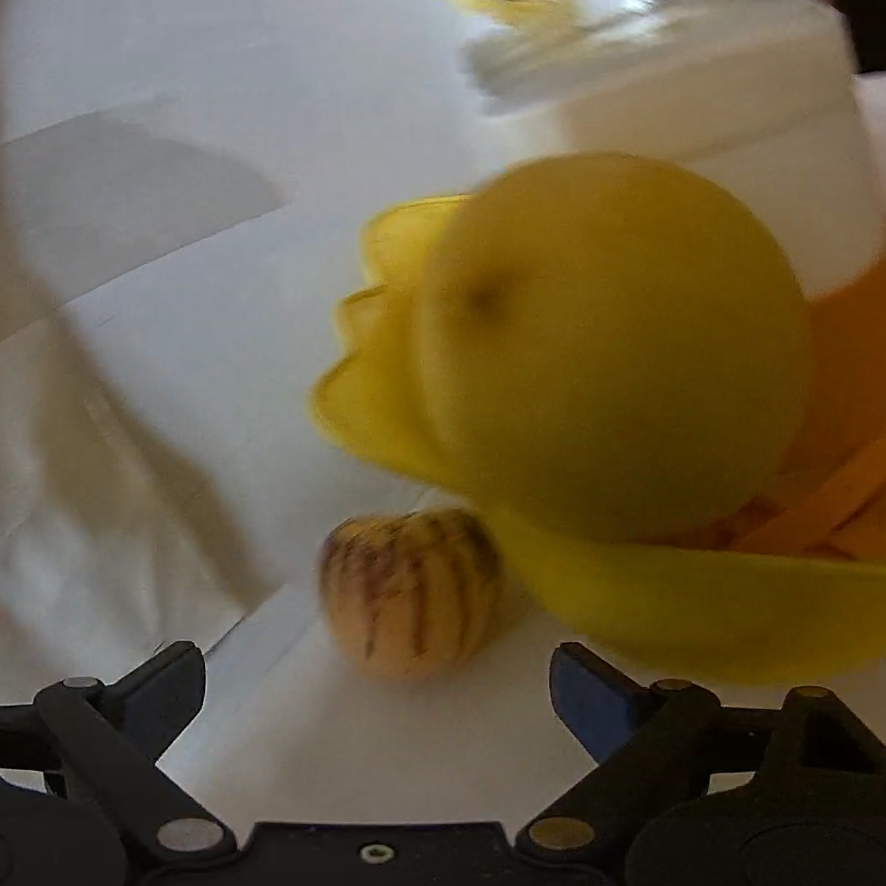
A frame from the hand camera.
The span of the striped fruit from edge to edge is 5.0 centimetres.
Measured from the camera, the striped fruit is 16.3 centimetres away.
